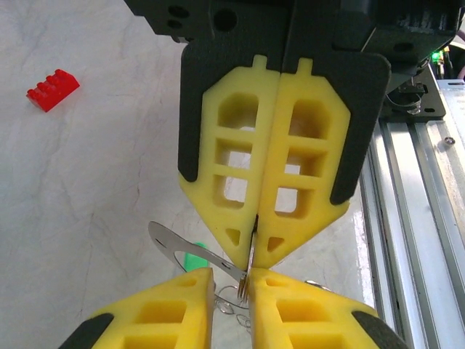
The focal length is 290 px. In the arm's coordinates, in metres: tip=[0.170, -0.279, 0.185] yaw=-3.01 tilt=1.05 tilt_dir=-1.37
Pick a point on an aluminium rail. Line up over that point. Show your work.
Aluminium rail: pixel (414, 189)
Going straight down, the gripper lands at: (255, 333)
Gap right in the image: about 0.166 m
Gap up in the image: about 0.122 m
Image right, in the arm's axes = (cos(yaw), sin(yaw)) = (cos(-3.01), sin(-3.01)) = (-0.991, -0.131)
Image up, in the arm's axes = (-sin(yaw), cos(yaw)) = (0.131, -0.991)
Move = gap right * image right + gap up * image up = 0.166 * (-0.991, -0.131) + 0.122 * (0.131, -0.991) = (-0.149, -0.143) m
New position = tip + move = (0.170, -0.279) + (-0.149, -0.143) = (0.021, -0.422) m
Distance to move = sqrt((-0.149)^2 + (-0.143)^2) = 0.207 m
Lined up to begin with (within 0.02 m)? 0.207 >= 0.02, so no
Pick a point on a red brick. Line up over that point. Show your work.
Red brick: pixel (52, 89)
Going straight down, the gripper lands at: (255, 333)
Gap right in the image: about -0.269 m
Gap up in the image: about 0.308 m
Image right, in the arm's axes = (cos(yaw), sin(yaw)) = (cos(-3.01), sin(-3.01)) = (-0.991, -0.131)
Image up, in the arm's axes = (-sin(yaw), cos(yaw)) = (0.131, -0.991)
Move = gap right * image right + gap up * image up = -0.269 * (-0.991, -0.131) + 0.308 * (0.131, -0.991) = (0.307, -0.270) m
New position = tip + move = (0.170, -0.279) + (0.307, -0.270) = (0.477, -0.549) m
Distance to move = sqrt(0.307^2 + (-0.270)^2) = 0.409 m
Lined up to begin with (within 0.02 m)? 0.409 >= 0.02, so no
